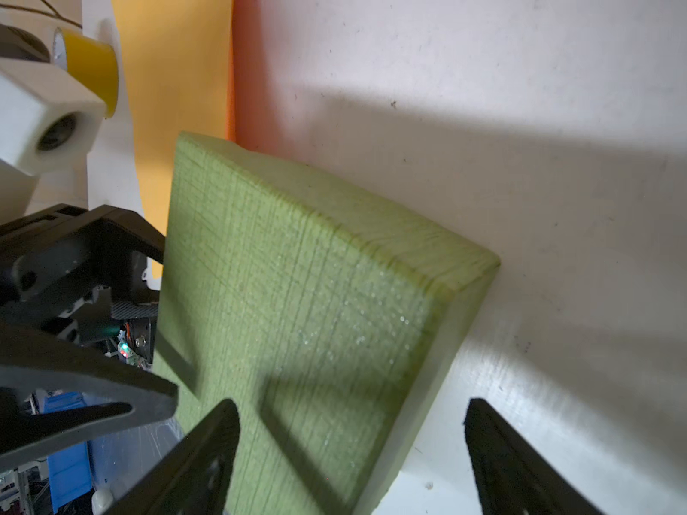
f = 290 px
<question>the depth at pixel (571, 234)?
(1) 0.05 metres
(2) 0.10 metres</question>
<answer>(2) 0.10 metres</answer>
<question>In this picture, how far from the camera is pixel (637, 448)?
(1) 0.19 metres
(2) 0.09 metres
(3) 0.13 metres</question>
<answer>(2) 0.09 metres</answer>
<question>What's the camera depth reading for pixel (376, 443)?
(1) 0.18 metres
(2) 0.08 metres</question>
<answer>(2) 0.08 metres</answer>
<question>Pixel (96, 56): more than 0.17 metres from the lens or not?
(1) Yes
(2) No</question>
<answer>(1) Yes</answer>
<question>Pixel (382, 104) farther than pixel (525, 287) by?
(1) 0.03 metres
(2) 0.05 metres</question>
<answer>(1) 0.03 metres</answer>
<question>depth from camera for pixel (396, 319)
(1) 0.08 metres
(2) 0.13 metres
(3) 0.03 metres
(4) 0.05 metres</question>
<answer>(1) 0.08 metres</answer>
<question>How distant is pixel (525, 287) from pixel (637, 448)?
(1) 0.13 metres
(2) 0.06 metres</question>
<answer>(2) 0.06 metres</answer>
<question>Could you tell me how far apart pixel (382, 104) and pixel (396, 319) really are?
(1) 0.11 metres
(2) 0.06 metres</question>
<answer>(1) 0.11 metres</answer>
